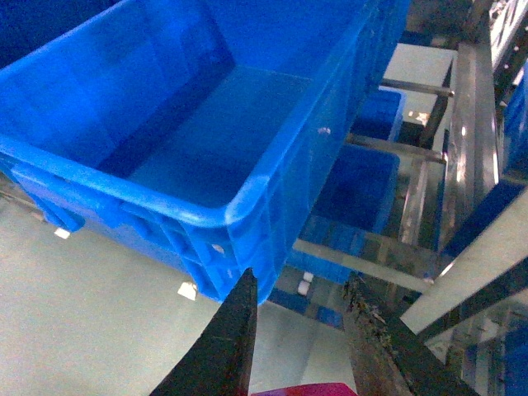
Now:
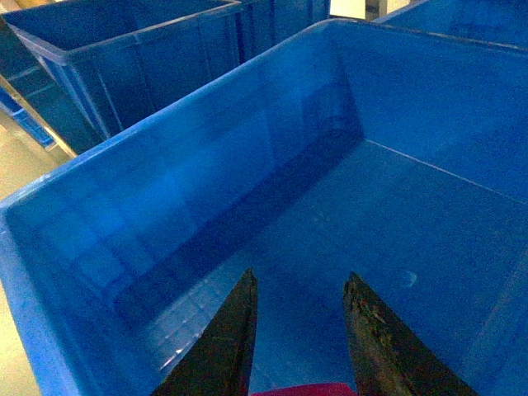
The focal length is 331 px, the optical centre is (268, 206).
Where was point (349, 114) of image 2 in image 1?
[219, 46]
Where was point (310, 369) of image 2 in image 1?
[222, 203]
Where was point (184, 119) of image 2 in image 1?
[86, 42]
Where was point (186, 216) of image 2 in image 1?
[102, 131]
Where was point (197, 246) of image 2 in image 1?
[117, 156]
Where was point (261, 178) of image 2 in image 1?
[159, 102]
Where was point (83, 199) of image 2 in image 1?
[15, 106]
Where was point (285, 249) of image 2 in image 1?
[189, 145]
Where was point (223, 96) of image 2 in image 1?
[115, 25]
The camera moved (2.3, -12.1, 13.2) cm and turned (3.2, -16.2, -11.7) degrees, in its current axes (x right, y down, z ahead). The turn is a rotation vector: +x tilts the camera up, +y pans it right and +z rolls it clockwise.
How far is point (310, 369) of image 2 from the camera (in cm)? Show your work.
In image 1: (222, 203)
Lens distortion: small
With the camera's turn undone = (222, 203) rotated by (-3.2, 16.2, 11.7) degrees = (315, 222)
Parallax in y = 222 - 369 = -147 px
Pixels from centre = 222 - 206 = 16 px
Depth = (focal length × move down - pixels from centre × move ahead) / parallax = (331 × (-12.1) - 16 × 13.2) / (-147) = (-4005.1 - 211.2) / (-147) = -4216.3 / (-147) = 28.7 cm
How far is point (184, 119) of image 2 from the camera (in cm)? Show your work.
In image 1: (86, 42)
Lens distortion: small
With the camera's turn undone = (86, 42) rotated by (-3.2, 16.2, 11.7) degrees = (226, 57)
Parallax in y = 57 - 119 = -62 px
Pixels from centre = 57 - 206 = -149 px
Depth = (focal length × move down - pixels from centre × move ahead) / parallax = (331 × (-12.1) - (-149) × 13.2) / (-62) = (-4005.1 - (-1966.8)) / (-62) = -2038.3 / (-62) = 32.9 cm
